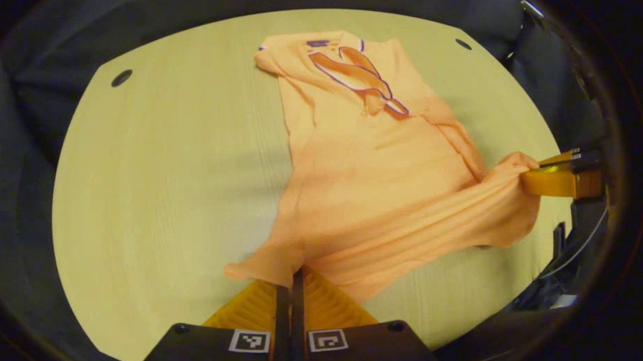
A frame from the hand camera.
Say whether the surface at (404, 118) is located less than 100 millimeters from the camera that shot this. Format: JSON
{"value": false}

Given 500 millimeters, is the surface at (376, 127) nearer the camera than that? Format: JSON
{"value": true}

What depth does the camera see the surface at (145, 40) at (mm)? Format: JSON
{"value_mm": 295}

Length of the straight line joining the surface at (376, 127) and the surface at (145, 40) (mm)? Format: JSON
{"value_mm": 572}

Kindly provide the distance between the surface at (404, 118) and the surface at (138, 126). Use mm. Format: JSON
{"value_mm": 363}

